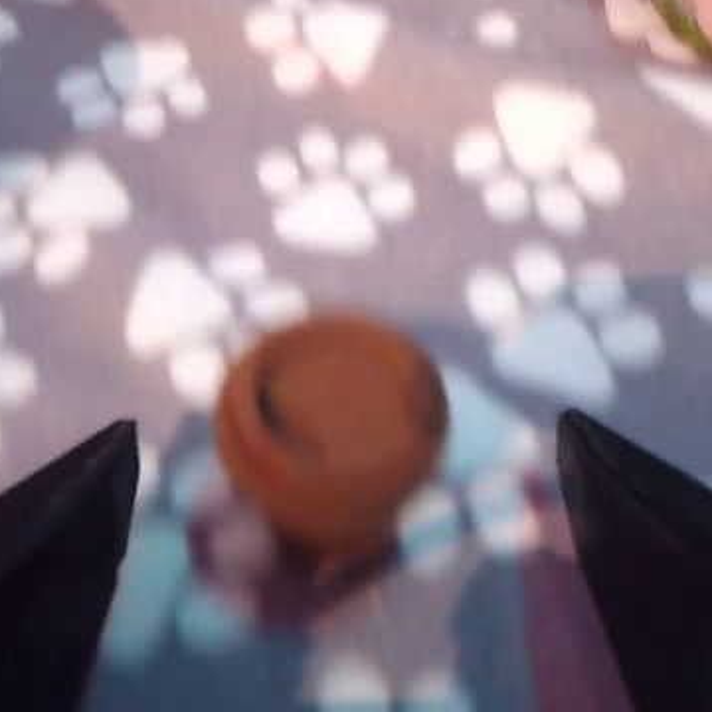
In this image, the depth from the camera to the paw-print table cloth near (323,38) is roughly 8in.
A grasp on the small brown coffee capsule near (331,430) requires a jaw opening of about 1in.
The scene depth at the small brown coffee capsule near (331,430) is 4in.
